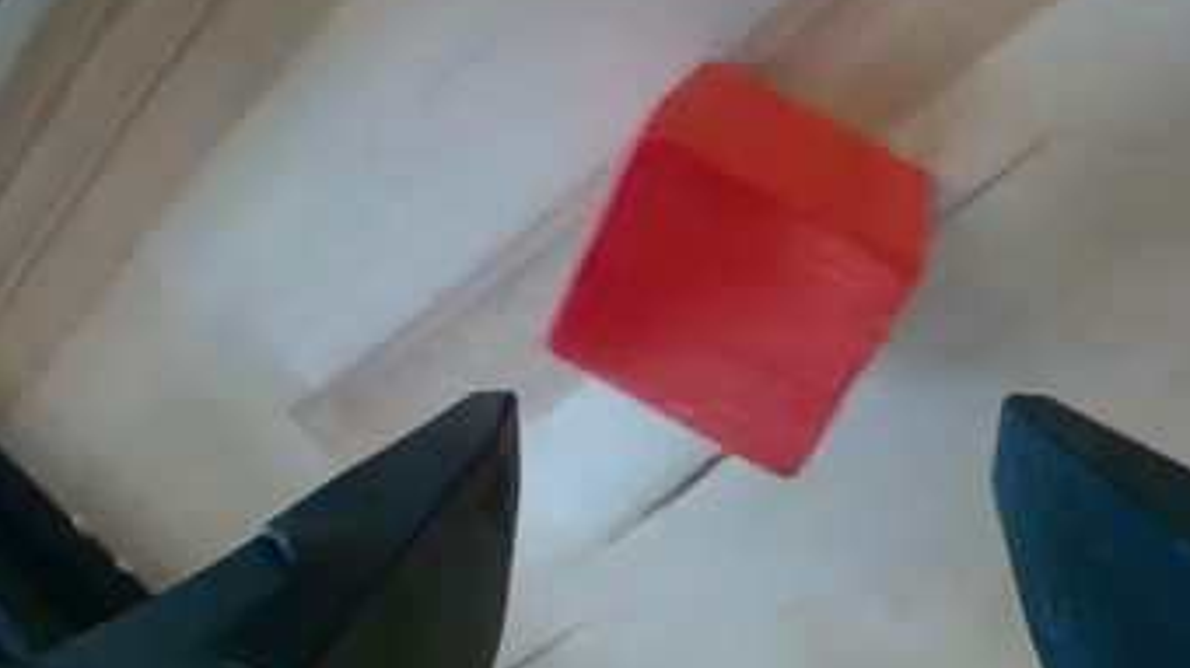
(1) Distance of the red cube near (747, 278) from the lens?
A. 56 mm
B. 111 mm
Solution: B. 111 mm
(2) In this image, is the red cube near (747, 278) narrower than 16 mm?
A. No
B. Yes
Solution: A. No
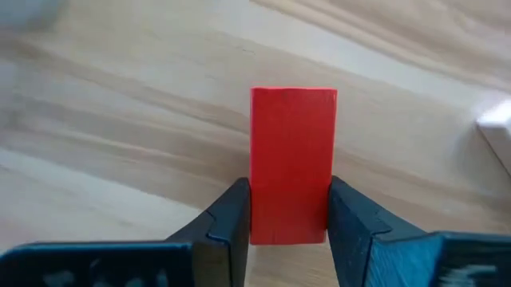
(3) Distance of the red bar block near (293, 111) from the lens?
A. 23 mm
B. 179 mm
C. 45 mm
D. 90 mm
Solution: D. 90 mm
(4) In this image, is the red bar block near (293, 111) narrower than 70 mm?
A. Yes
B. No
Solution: A. Yes
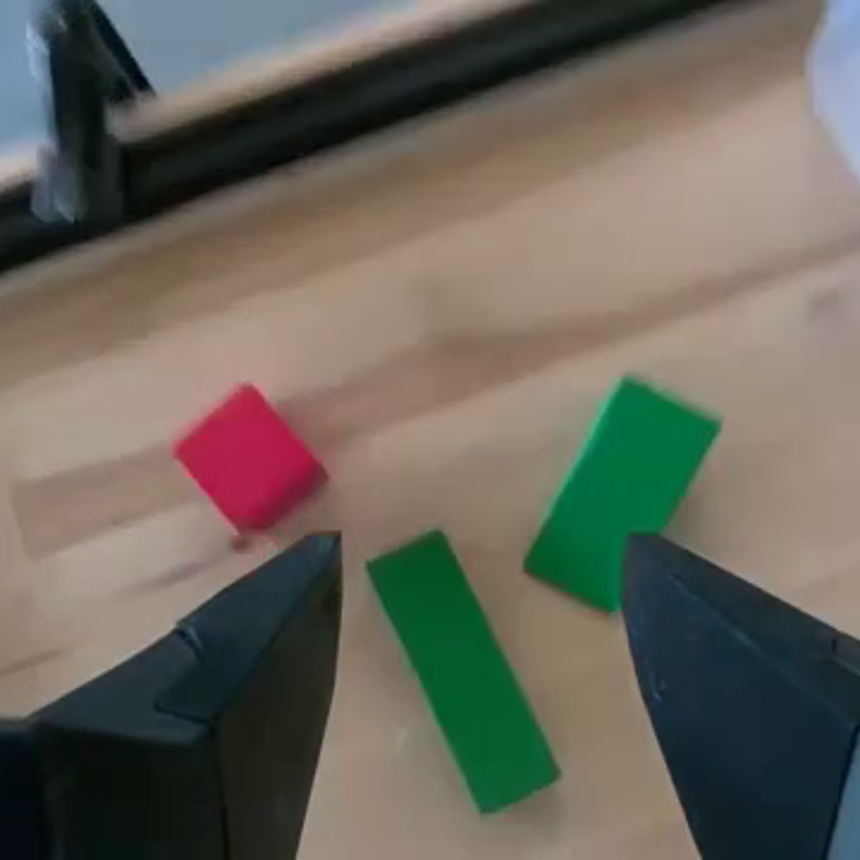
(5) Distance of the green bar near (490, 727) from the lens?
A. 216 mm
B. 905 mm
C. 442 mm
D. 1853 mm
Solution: A. 216 mm
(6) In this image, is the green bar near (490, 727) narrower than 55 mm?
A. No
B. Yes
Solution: B. Yes
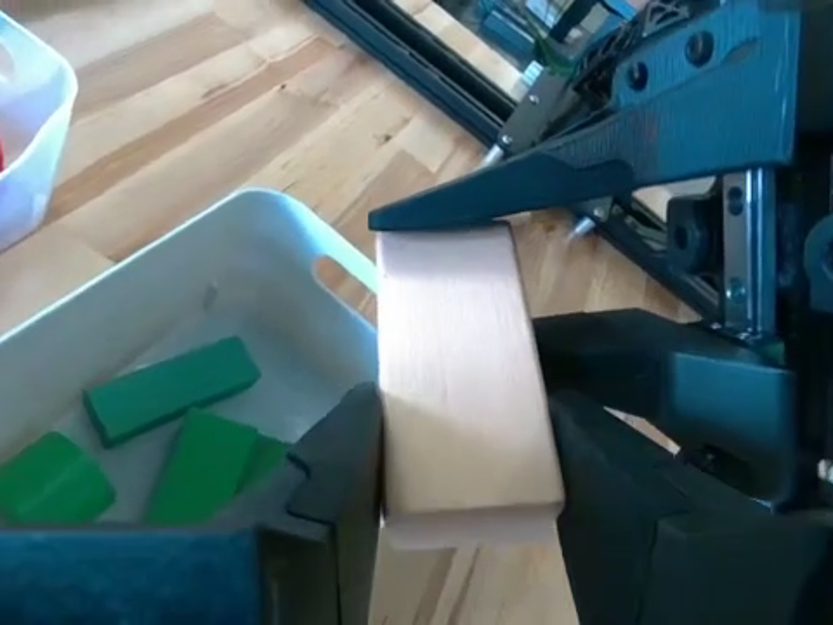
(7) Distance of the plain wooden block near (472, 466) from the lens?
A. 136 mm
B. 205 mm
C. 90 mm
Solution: C. 90 mm
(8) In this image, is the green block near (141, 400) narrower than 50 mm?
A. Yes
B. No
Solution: A. Yes
